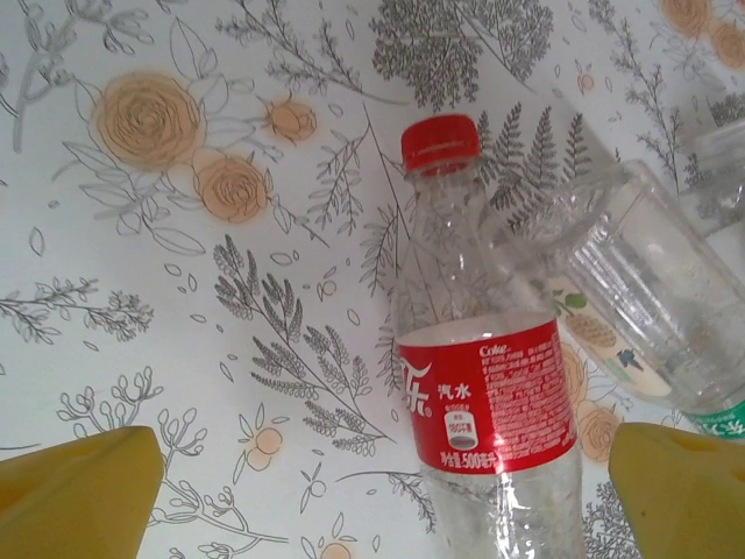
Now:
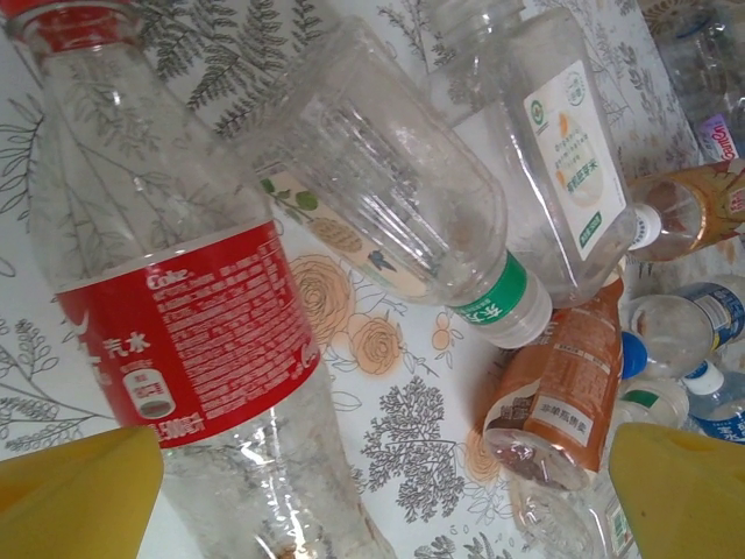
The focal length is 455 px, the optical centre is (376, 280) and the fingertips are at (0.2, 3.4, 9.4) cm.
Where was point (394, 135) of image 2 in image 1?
[660, 256]
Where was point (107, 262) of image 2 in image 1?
[446, 330]
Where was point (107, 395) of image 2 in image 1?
[418, 424]
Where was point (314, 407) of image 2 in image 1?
[569, 474]
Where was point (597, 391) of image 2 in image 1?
out of view
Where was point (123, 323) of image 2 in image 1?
[455, 375]
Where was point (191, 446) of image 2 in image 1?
[480, 477]
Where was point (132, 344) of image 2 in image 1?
[458, 391]
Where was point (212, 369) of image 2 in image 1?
[510, 422]
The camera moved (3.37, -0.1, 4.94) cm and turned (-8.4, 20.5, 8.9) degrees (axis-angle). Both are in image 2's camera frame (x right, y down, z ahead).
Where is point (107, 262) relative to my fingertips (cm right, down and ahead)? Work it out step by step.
Match in image 1: (446, 330)
Lens distortion: small
Corrected for the turn = (446, 330) rotated by (8.4, -20.5, -8.9) degrees = (283, 264)
Disparity in x = 283 − 107 = 176 px
Pixels from centre = 283 − 376 = -93 px
Depth = (focal length × move right − pixels from centre × move ahead) ÷ disparity = (455 × 3.37 − (-93) × 4.94) ÷ 176 = (1533.35 − (-459.42)) ÷ 176 = 1992.77 ÷ 176 = 11.3 cm
Right of the camera = (x − centre x) × depth ÷ focal length = (107 − 376) × 11.3 ÷ 455 = -6.7 cm
Down from the camera = (y − centre y) × depth ÷ focal length = (262 − 280) × 11.3 ÷ 455 = -0.4 cm
From the fingertips = (right, down, depth) − fingertips = (-6.7, -0.4, 11.3) − (0.2, 3.4, 9.4) = (-6.9, -3.8, 1.9) cm
Would the fingertips close on that exact spot? no
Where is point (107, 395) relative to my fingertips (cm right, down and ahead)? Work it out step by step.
Match in image 1: (418, 424)
Lens distortion: small
Corrected for the turn = (418, 424) rotated by (8.4, -20.5, -8.9) degrees = (271, 360)
Disparity in x = 271 − 107 = 164 px
Pixels from centre = 271 − 376 = -105 px
Depth = (focal length × move right − pixels from centre × move ahead) ÷ disparity = (455 × 3.37 − (-105) × 4.94) ÷ 164 = (1533.35 − (-518.7)) ÷ 164 = 2052.05 ÷ 164 = 12.5 cm
Right of the camera = (x − centre x) × depth ÷ focal length = (107 − 376) × 12.5 ÷ 455 = -7.4 cm
Down from the camera = (y − centre y) × depth ÷ focal length = (395 − 280) × 12.5 ÷ 455 = 3.2 cm
From the fingertips = (right, down, depth) − fingertips = (-7.4, 3.2, 12.5) − (0.2, 3.4, 9.4) = (-7.6, -0.2, 3.1) cm
Would the fingertips close on that exact spot? no
